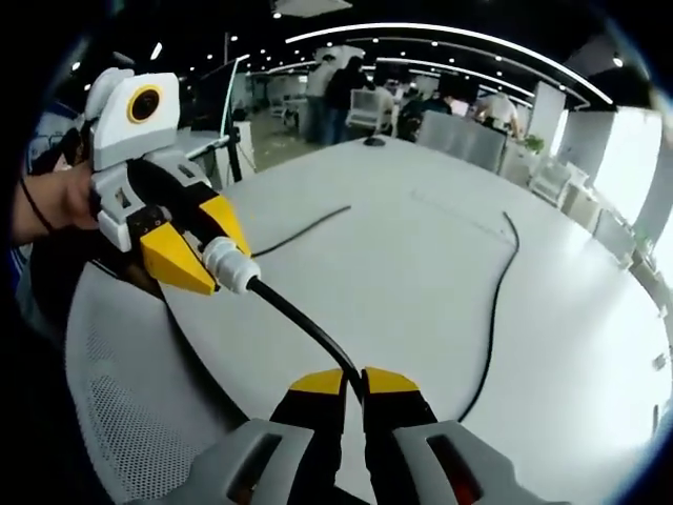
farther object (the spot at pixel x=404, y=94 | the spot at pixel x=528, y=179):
The spot at pixel x=404, y=94.
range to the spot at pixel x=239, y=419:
187mm.
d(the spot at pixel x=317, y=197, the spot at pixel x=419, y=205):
252mm.
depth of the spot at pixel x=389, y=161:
751mm.
